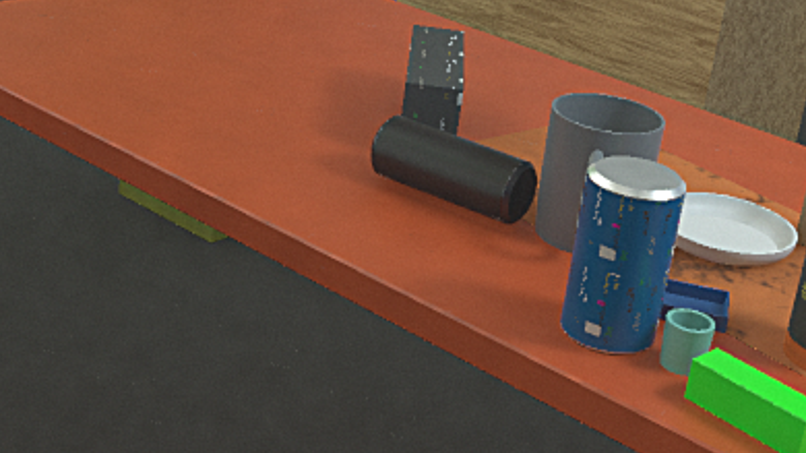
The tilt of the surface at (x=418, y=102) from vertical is 0°.
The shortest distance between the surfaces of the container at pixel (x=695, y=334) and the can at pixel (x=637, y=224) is 7 mm.
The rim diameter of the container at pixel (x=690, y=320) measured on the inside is 26 mm.
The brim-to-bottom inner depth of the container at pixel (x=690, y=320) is 26 mm.
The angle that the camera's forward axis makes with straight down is 65°.
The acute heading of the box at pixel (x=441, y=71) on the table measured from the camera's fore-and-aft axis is 1°.
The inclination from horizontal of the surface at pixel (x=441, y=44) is 0°.
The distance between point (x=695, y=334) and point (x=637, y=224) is 84 mm.
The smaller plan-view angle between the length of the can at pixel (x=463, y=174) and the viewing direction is 59°.
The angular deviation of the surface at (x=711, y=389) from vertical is 0°.
